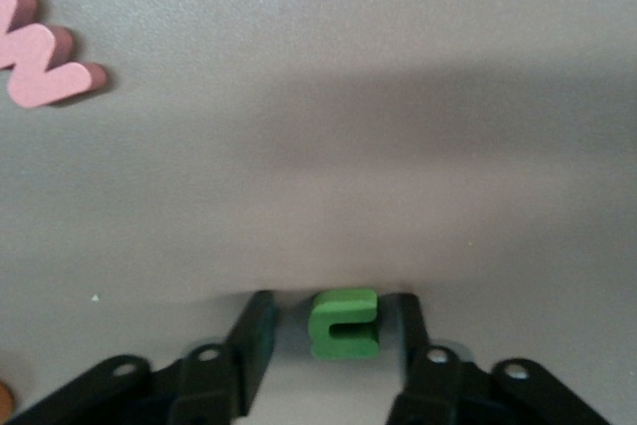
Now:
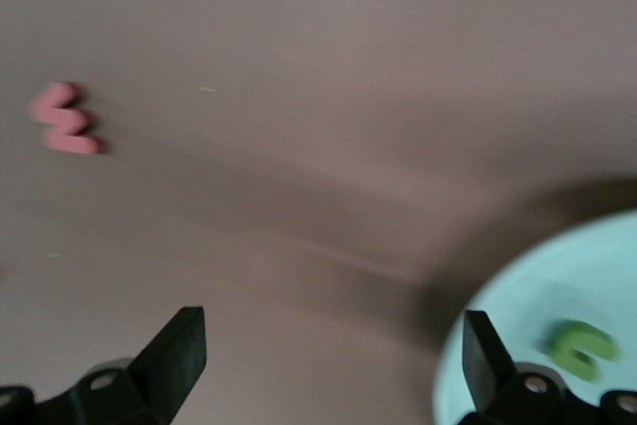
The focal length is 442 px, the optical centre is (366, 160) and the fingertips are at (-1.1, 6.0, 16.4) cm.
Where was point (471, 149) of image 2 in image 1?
out of view
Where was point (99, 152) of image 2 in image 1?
[102, 85]
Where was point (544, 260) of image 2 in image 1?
out of view
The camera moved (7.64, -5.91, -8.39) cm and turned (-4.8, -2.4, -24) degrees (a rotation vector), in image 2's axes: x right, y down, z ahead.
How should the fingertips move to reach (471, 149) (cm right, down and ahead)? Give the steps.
Match in image 1: out of view, so can't triangulate
Depth ≈ 19.0 cm
Right of the camera = (x - centre x) · depth / focal length = (471 - 366) · 19.0 / 442 = 4.5 cm
Down from the camera = (y - centre y) · depth / focal length = (149 - 160) · 19.0 / 442 = -0.5 cm
Offset = (right, down, depth) - fingertips = (4.5, -0.5, 19.0) - (-1.1, 6.0, 16.4) = (5.6, -6.5, 2.6) cm
Between the fingers? no
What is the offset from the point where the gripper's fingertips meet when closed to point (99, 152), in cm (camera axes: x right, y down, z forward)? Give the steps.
Match in image 1: (102, 85)
Lens distortion: small
Corrected for the turn = (102, 85) rotated by (4.8, 2.4, 24) degrees = (180, -49)
Shift in y = -49 - 152 = -201 px
Pixels from centre = -49 - 160 = -209 px
Depth = (focal length · move down - pixels from centre · move ahead) / shift = (442 · (-5.91) - (-209) · (-8.39)) / (-201) = (-2612.22 - 1753.51) / (-201) = -4365.73 / (-201) = 21.7 cm
Right of the camera ≈ -13.3 cm
Down from the camera ≈ -0.4 cm
Offset = (right, down, depth) - fingertips = (-13.3, -0.4, 21.7) - (-1.1, 6.0, 16.4) = (-12.2, -6.4, 5.3) cm
Between the fingers? no
